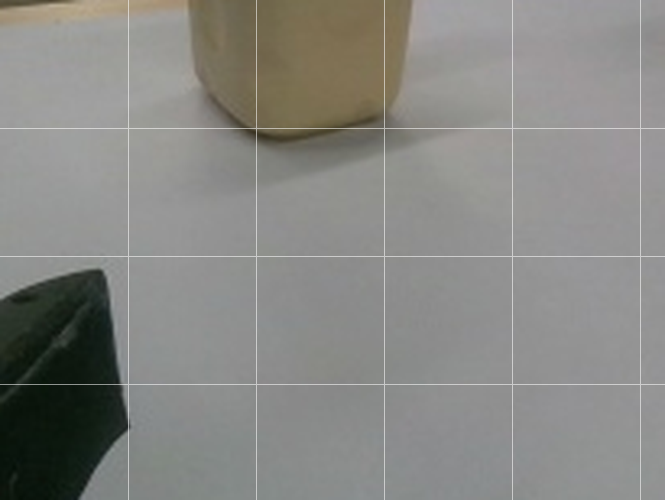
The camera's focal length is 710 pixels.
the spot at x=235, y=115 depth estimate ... 31.5 centimeters
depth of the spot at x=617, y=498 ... 17.6 centimeters
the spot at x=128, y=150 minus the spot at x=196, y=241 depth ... 4.9 centimeters
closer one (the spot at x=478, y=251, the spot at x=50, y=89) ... the spot at x=478, y=251
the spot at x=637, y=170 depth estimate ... 31.5 centimeters
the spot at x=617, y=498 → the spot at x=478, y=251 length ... 10.5 centimeters
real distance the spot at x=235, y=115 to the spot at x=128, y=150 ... 4.8 centimeters
